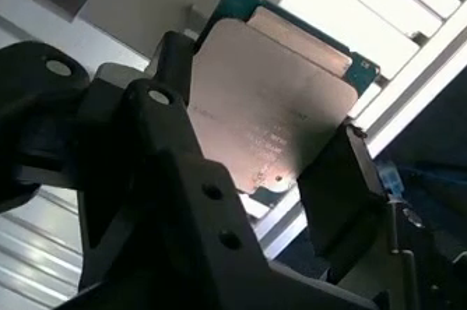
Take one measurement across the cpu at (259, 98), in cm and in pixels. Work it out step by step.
Actual size ≈ 4.2 cm
Opposite edges: (193, 58), (328, 140)
Apparent size = √((328 - 193)² + (140 - 58)²) = 158 px
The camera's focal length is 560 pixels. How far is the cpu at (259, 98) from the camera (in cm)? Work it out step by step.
Depth = focal length · actual size / apparent size = 560 · 4.2 / 158 = 14.9 cm
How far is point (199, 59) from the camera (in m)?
0.136
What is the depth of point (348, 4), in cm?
37.8
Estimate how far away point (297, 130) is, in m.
0.146
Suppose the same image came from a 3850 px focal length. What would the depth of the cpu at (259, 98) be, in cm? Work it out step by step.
Depth = focal length · actual size / apparent size = 3850 · 4.2 / 158 = 102.3 cm
